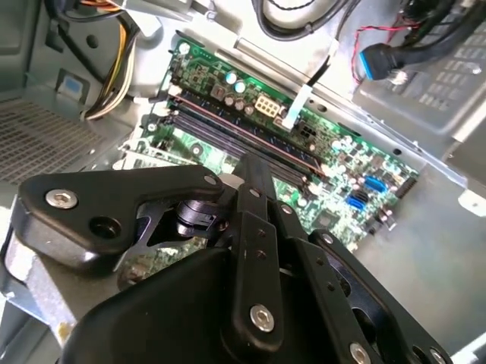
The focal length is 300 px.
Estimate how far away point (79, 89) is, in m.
0.262
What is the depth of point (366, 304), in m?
0.096
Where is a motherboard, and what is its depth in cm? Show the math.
Pixel: (343, 186)
Opposite edges: (163, 104), (393, 210)
Apparent size = √((393 - 163)² + (210 - 104)²) = 253 px
Physical size ≈ 23.3 cm
Distance from the camera = focal length · physical size / apparent size = 300 · 23.3 / 253 = 27.6 cm
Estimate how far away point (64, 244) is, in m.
0.063
